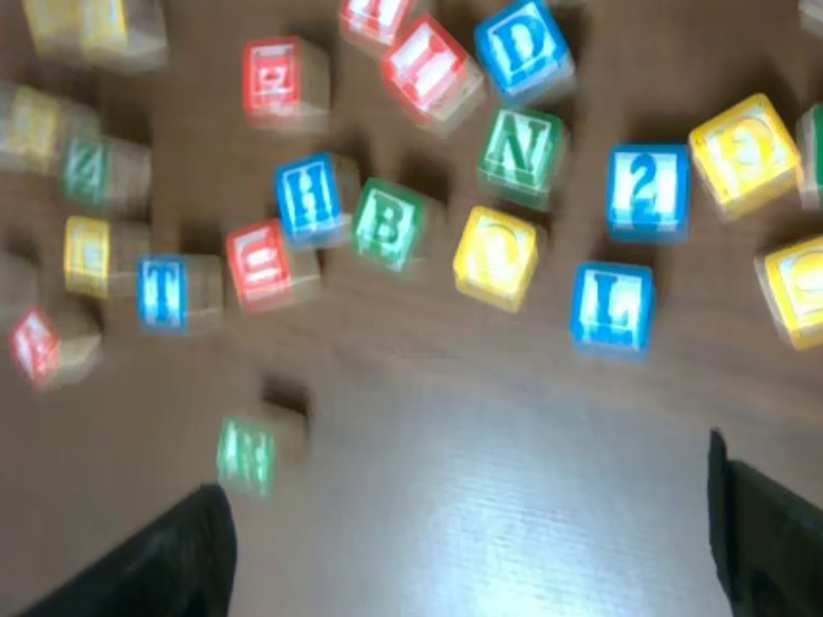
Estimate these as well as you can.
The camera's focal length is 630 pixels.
Test item: indicate whether the blurred green cube at (249, 450) is located left or right of the gripper.
A: right
B: left
Answer: B
how far away is the blurred green cube at (249, 450) from the camera in this shot
A: 311 millimetres
B: 1243 millimetres
C: 622 millimetres
D: 156 millimetres
Answer: A
